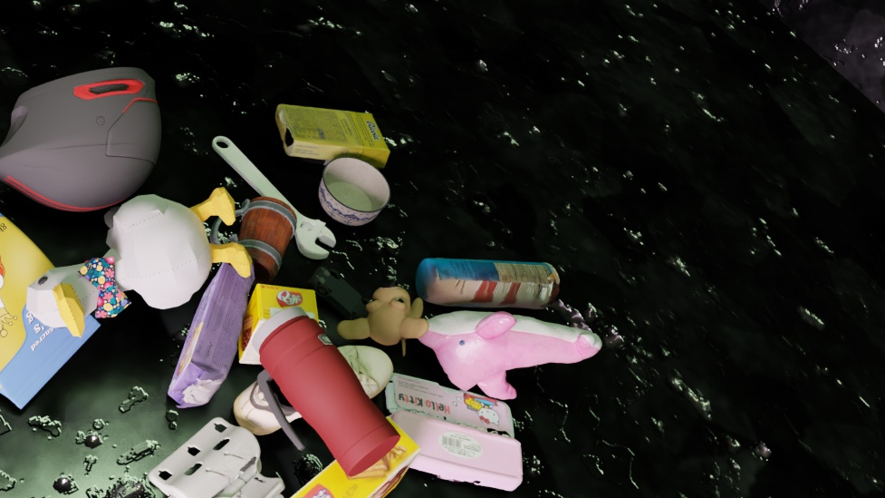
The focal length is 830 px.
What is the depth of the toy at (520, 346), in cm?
121.5
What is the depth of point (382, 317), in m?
1.139
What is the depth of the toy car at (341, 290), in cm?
122.8
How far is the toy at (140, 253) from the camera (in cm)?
102.0
